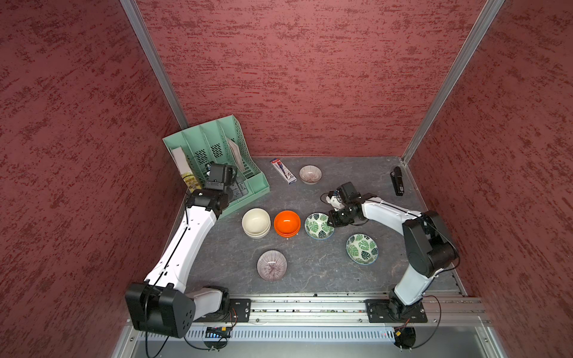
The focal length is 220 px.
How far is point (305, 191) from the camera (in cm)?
108.8
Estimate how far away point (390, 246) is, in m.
0.92
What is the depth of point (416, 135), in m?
1.13
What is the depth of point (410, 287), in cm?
59.2
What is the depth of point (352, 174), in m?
1.16
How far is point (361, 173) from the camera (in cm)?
117.1
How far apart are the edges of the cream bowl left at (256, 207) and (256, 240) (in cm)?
13.1
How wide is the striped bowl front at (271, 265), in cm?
10.9
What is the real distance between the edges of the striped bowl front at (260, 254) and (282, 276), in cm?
11.3
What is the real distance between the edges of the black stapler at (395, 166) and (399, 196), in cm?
16.3
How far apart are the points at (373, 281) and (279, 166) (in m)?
0.69
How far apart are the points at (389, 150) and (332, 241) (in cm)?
65.7
